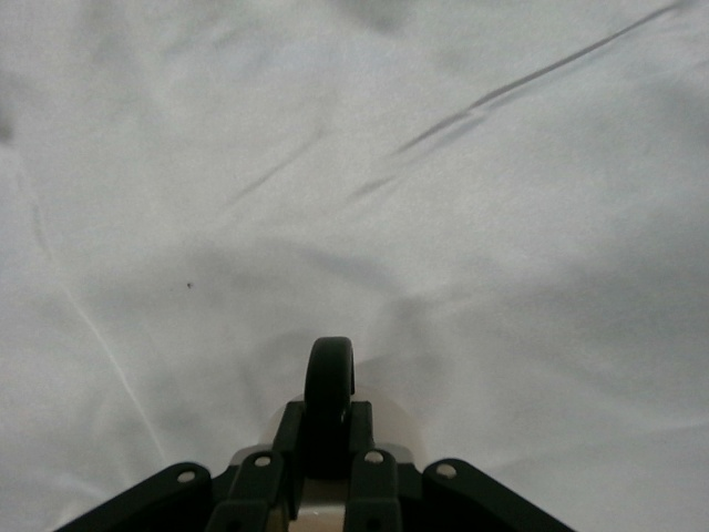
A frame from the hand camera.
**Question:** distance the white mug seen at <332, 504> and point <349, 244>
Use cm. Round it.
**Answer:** 13cm

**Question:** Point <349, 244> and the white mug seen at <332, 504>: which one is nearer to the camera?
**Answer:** the white mug seen at <332, 504>

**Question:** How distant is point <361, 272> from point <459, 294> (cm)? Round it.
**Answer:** 5cm

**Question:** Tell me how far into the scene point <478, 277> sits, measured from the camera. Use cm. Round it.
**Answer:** 23cm

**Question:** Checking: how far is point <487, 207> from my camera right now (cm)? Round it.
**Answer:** 22cm

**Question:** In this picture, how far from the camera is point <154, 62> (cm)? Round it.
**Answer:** 22cm

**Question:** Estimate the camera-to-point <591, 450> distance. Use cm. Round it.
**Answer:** 24cm

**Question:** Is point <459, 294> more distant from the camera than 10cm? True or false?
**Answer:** true

